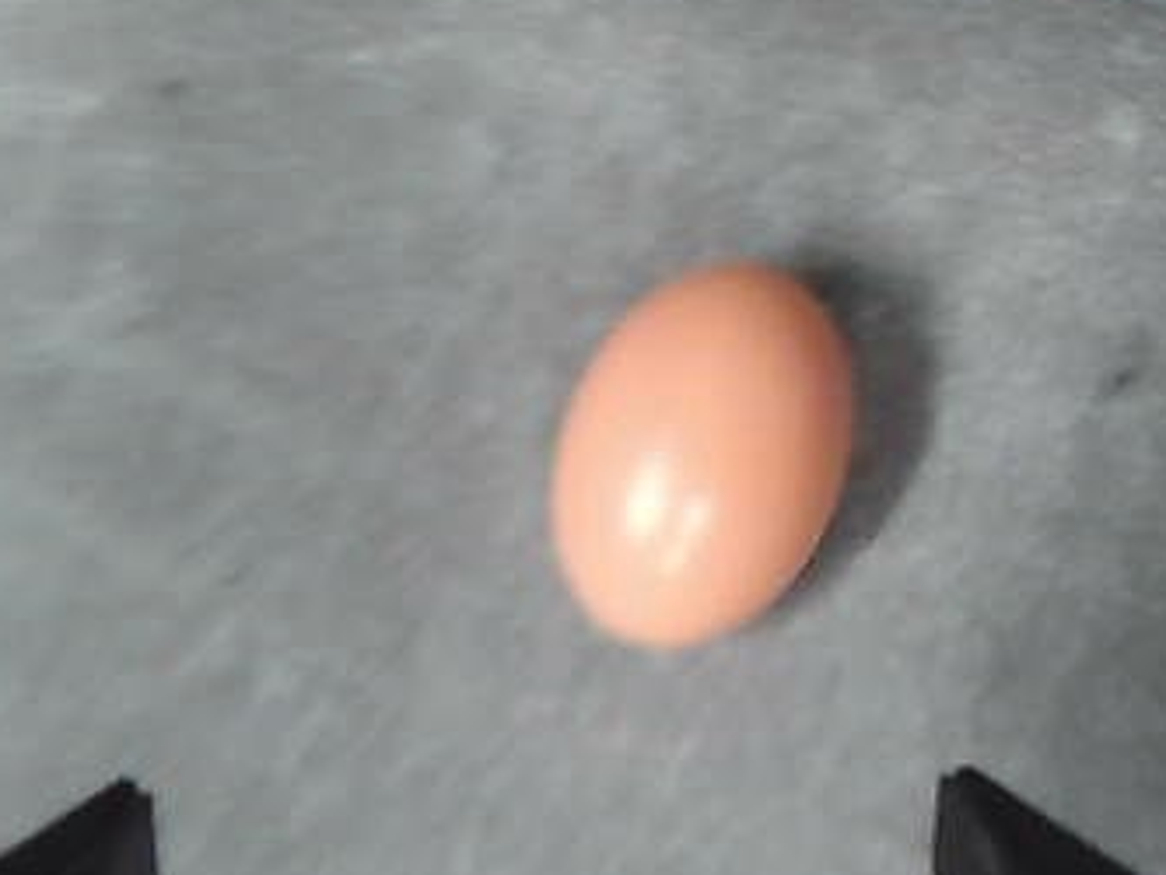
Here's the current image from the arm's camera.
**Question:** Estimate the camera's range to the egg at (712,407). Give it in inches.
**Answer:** about 8.9 in

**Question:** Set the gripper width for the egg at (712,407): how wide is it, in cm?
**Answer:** about 4.3 cm

